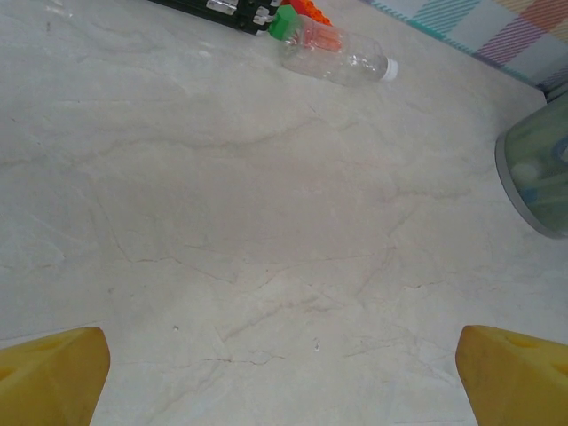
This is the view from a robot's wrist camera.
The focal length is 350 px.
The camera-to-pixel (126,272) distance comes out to 288mm.
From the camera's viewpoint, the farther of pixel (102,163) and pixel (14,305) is pixel (102,163).
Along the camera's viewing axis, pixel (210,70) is 395mm out.
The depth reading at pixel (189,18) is 407mm.
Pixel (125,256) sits 292mm from the camera.
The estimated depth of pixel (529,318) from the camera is 485mm.
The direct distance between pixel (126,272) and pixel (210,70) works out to 242mm.
